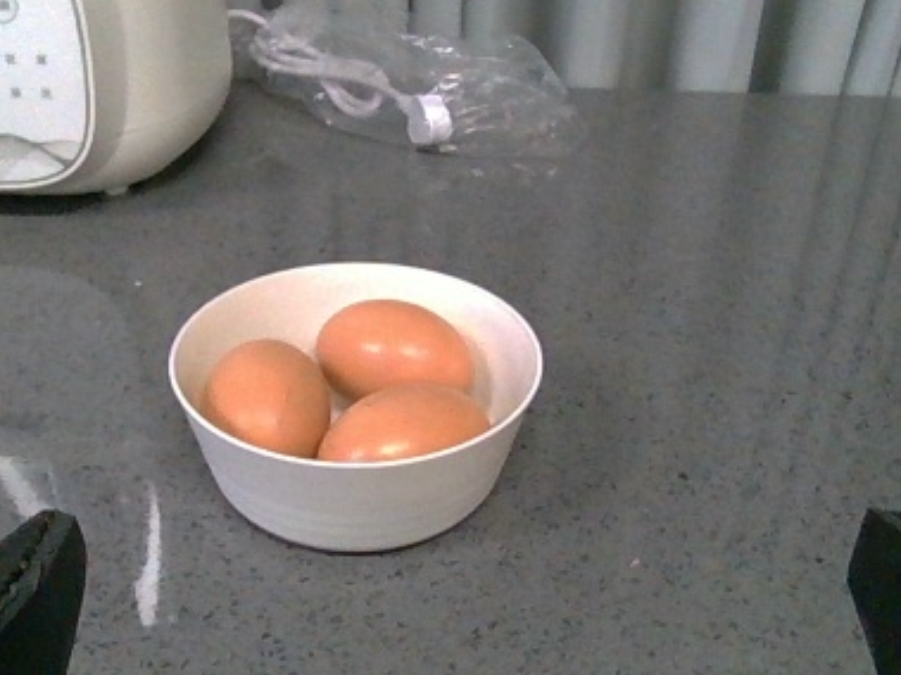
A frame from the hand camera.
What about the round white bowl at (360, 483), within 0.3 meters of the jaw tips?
Yes.
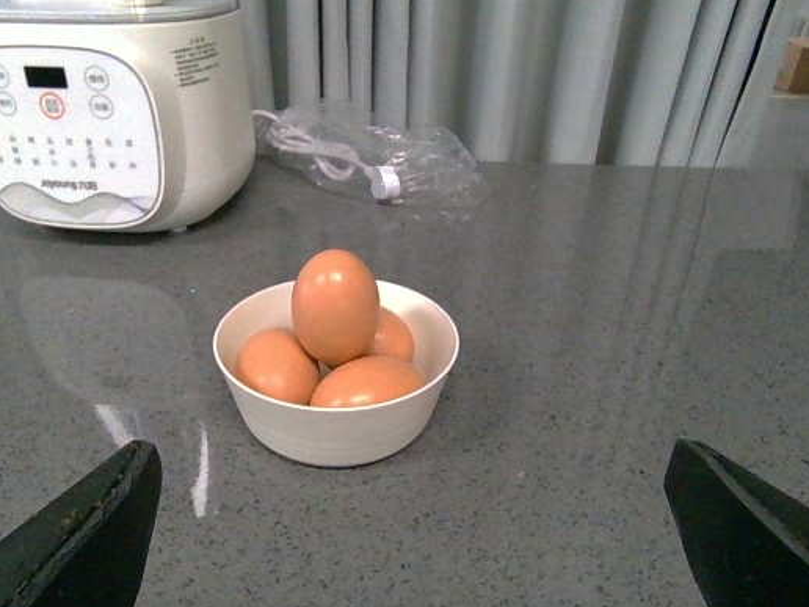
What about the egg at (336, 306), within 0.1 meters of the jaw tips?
No.
